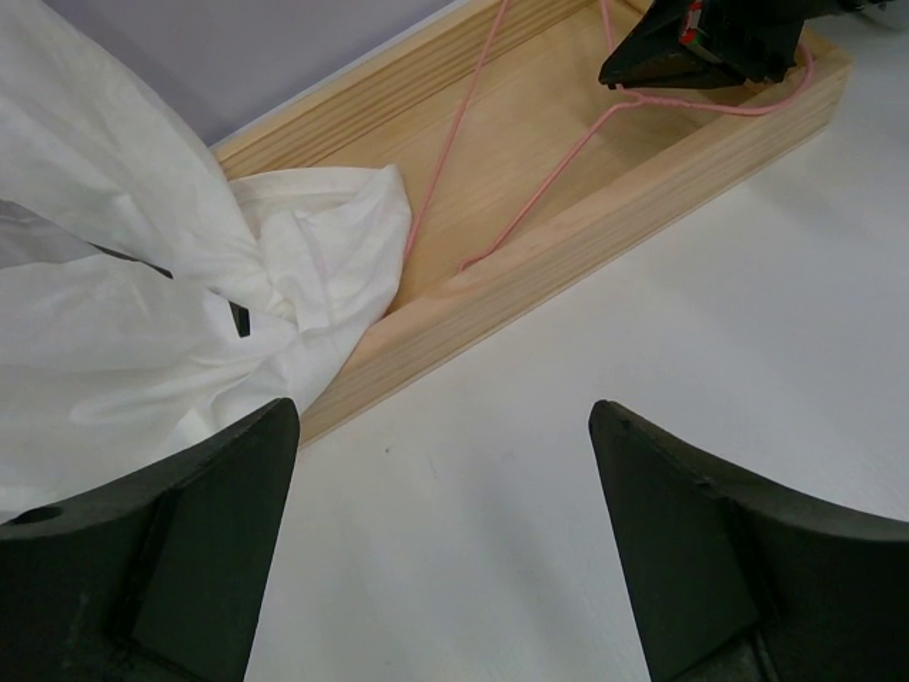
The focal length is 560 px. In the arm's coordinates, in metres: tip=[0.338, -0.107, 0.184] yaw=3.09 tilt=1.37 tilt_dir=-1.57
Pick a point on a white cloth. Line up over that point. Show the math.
White cloth: at (128, 363)
Spot straight below the gripper: (530, 534)
Error right in the image ≈ -0.183 m
Error up in the image ≈ 0.070 m
Image right, in the arm's axes = (cos(yaw), sin(yaw)) = (cos(3.09), sin(3.09)) = (-0.999, 0.052)
Image up, in the arm's axes = (-sin(yaw), cos(yaw)) = (-0.052, -0.999)
Move = error right * image right + error up * image up = -0.183 * (-0.999, 0.052) + 0.070 * (-0.052, -0.999) = (0.179, -0.079) m
New position = tip + move = (0.338, -0.107) + (0.179, -0.079) = (0.517, -0.186) m
Length of the move = sqrt(0.179^2 + (-0.079)^2) = 0.196 m
Already lined up (within 0.02 m)? 0.196 >= 0.02, so no
